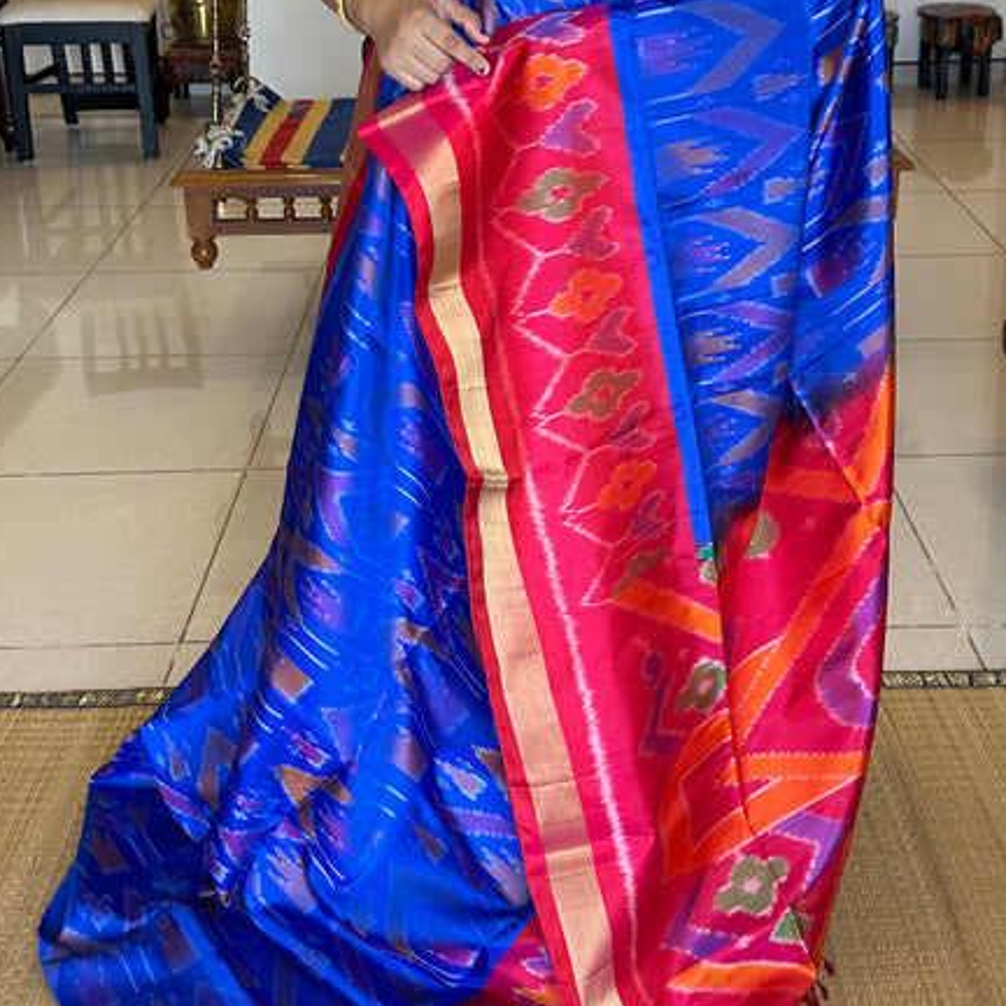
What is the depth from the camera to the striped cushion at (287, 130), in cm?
343.7
